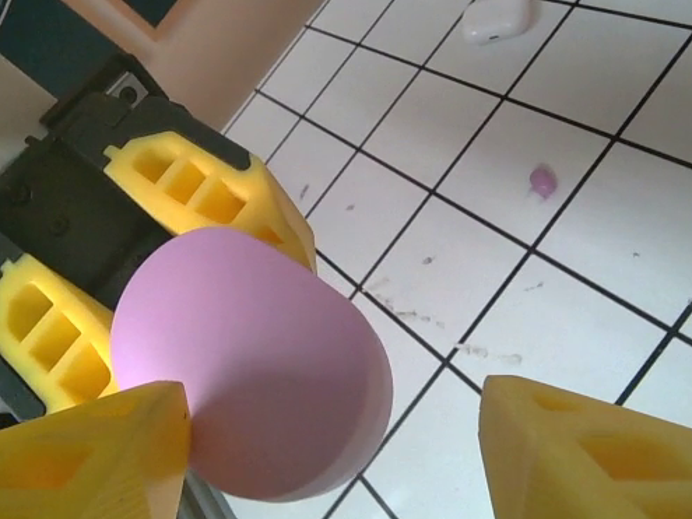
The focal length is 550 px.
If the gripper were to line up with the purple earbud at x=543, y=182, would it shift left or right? right
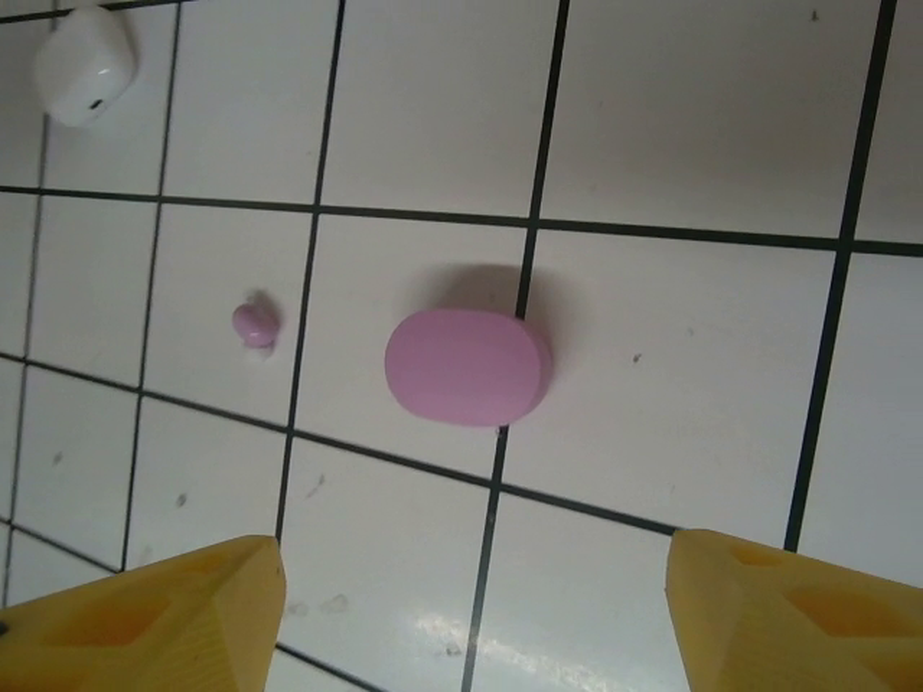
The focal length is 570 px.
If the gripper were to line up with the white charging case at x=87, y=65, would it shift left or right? left
